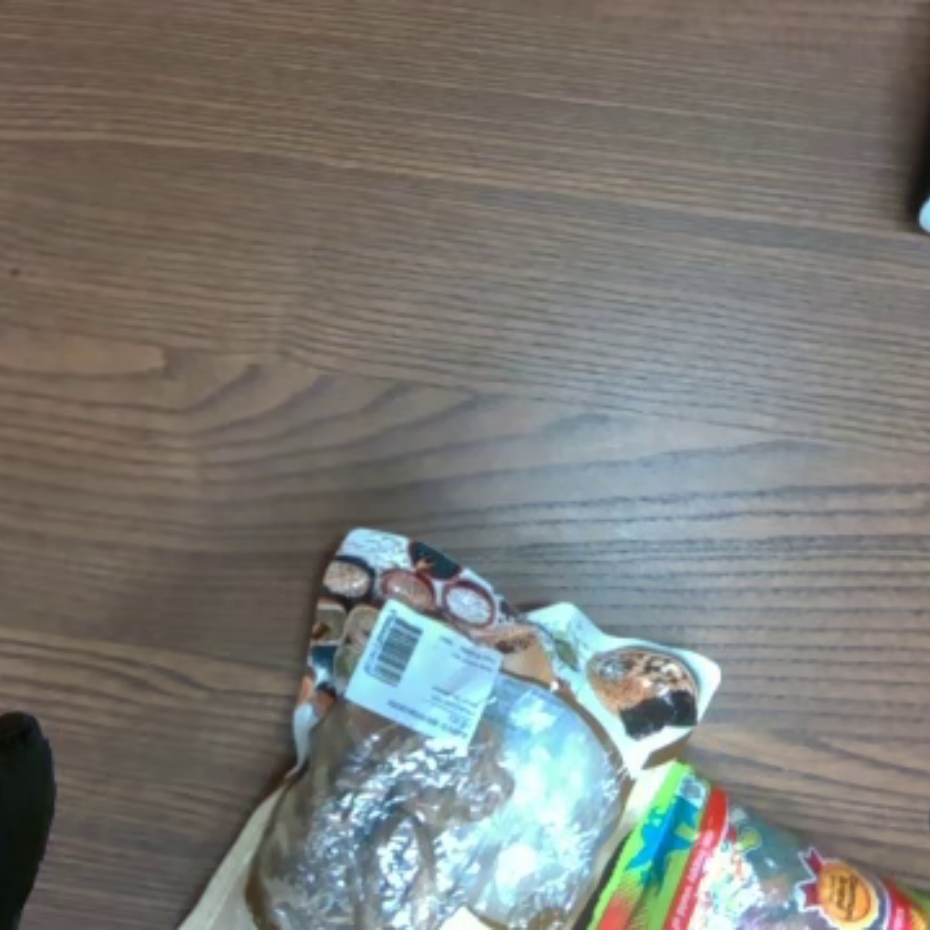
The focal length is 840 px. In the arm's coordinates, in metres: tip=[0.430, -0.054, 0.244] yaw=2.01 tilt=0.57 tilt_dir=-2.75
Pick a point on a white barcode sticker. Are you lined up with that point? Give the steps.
White barcode sticker: pixel (422, 680)
Where the gripper would land: (461, 622)
Gap right in the picture ≈ -0.013 m
Gap up in the picture ≈ -0.020 m
Picture right, in the arm's axes = (cos(yaw), sin(yaw)) = (cos(2.01), sin(2.01)) = (-0.425, 0.905)
Picture up, in the arm's axes = (-sin(yaw), cos(yaw)) = (-0.905, -0.425)
Move = gap right · picture right + gap up · picture up = -0.013 · (-0.425, 0.905) + (-0.020) · (-0.905, -0.425) = (0.024, -0.003) m
Target = tip + move = (0.430, -0.054) + (0.024, -0.003) = (0.454, -0.057) m
Distance to move = √(0.024² + (-0.003)²) = 0.024 m
Lined up (within 0.02 m)? 0.024 ≥ 0.02, so no
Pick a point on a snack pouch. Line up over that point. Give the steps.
Snack pouch: pixel (497, 722)
Where the gripper would land: (461, 622)
Gap right in the picture ≈ 0.013 m
Gap up in the picture ≈ -0.035 m
Picture right, in the arm's axes = (cos(yaw), sin(yaw)) = (cos(2.01), sin(2.01)) = (-0.425, 0.905)
Picture up, in the arm's axes = (-sin(yaw), cos(yaw)) = (-0.905, -0.425)
Move = gap right · picture right + gap up · picture up = 0.013 · (-0.425, 0.905) + (-0.035) · (-0.905, -0.425) = (0.026, 0.027) m
Target = tip + move = (0.430, -0.054) + (0.026, 0.027) = (0.456, -0.027) m
Distance to move = √(0.026² + 0.027²) = 0.037 m
Lined up to begin with (within 0.02 m)? 0.037 ≥ 0.02, so no
